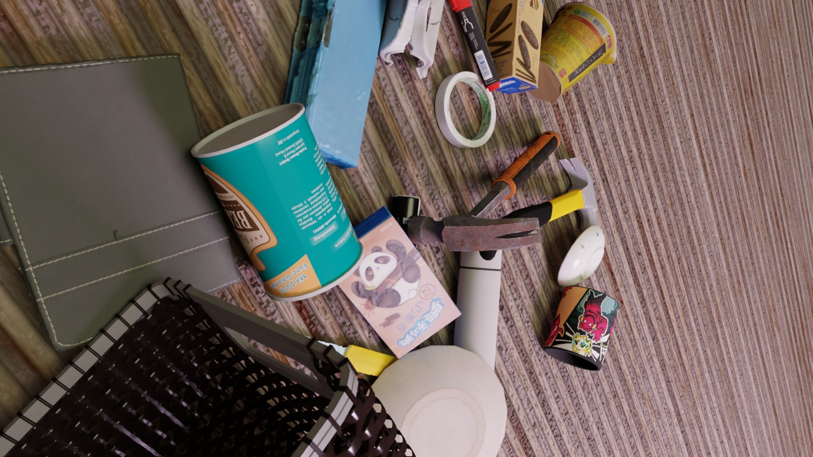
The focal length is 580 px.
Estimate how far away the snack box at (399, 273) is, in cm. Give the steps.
Opposite edges: (356, 226), (434, 334)
Real size parallel to the image plane ≈ 14.3 cm
Size in the image = √((434 − 356)² + (334 − 226)²) = 133 px
Depth = focal length × real size ÷ size in the image = 580 × 14.3 ÷ 133 = 62.4 cm
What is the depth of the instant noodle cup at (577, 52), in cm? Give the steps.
Opposite edges: (565, 4), (565, 92)
Real size parallel to the image plane ≈ 12.1 cm
Size in the image = 92 − 4 = 88 px
Depth = focal length × real size ÷ size in the image = 580 × 12.1 ÷ 88 = 79.8 cm
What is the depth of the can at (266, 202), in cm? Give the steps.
Opposite edges: (242, 118), (316, 295)
Real size parallel to the image plane ≈ 16.9 cm
Size in the image = √((316 − 242)² + (295 − 118)²) = 192 px
Depth = focal length × real size ÷ size in the image = 580 × 16.9 ÷ 192 = 51.1 cm
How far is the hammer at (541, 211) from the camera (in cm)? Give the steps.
Opposite edges: (479, 252), (595, 214)
Real size parallel to the image plane ≈ 16.4 cm
Size in the image = √((595 − 479)² + (252 − 214)²) = 122 px
Depth = focal length × real size ÷ size in the image = 580 × 16.4 ÷ 122 = 78.0 cm
